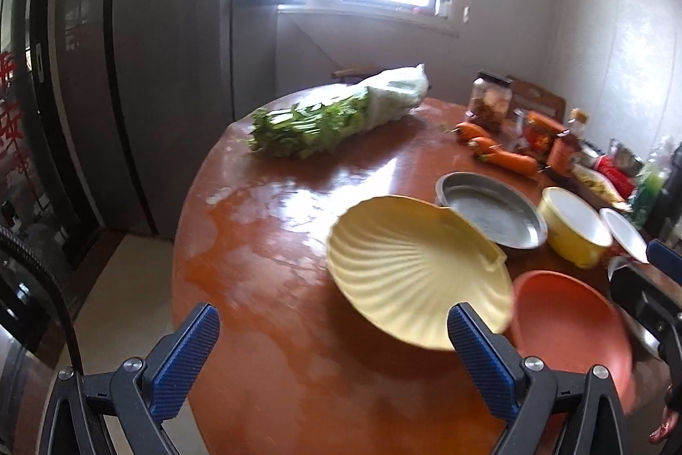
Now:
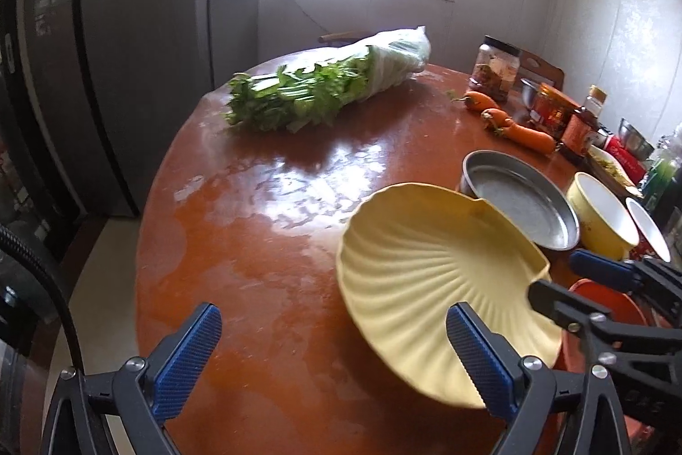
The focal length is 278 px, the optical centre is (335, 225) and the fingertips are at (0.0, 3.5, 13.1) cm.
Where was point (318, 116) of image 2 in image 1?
[322, 146]
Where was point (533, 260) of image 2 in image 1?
[490, 254]
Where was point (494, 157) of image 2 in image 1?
[471, 177]
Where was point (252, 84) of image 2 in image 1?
[271, 118]
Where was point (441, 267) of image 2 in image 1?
[411, 257]
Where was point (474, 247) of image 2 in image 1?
[440, 244]
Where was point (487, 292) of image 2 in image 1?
[450, 278]
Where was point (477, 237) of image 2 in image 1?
[443, 236]
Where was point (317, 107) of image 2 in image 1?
[321, 138]
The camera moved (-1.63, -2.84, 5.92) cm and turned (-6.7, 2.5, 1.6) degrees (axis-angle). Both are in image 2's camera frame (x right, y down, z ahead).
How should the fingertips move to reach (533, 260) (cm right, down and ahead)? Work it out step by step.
Match in image 1: (490, 254)
Lens distortion: too large to triangulate
Estimated depth ≈ 15.7 cm
Right of the camera ≈ 13.8 cm
Down from the camera ≈ 2.4 cm
From the fingertips = (right, down, depth) - fingertips = (13.8, 2.4, 15.7) - (0.0, 3.5, 13.1) = (13.8, -1.1, 2.6) cm
Between the fingers? no
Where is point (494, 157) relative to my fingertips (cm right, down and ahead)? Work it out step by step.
Match in image 1: (471, 177)
Lens distortion: too large to triangulate
Estimated depth ≈ 26.1 cm
Right of the camera ≈ 17.3 cm
Down from the camera ≈ -7.4 cm
From the fingertips = (right, down, depth) - fingertips = (17.3, -7.4, 26.1) - (0.0, 3.5, 13.1) = (17.3, -10.9, 13.0) cm
Between the fingers? no
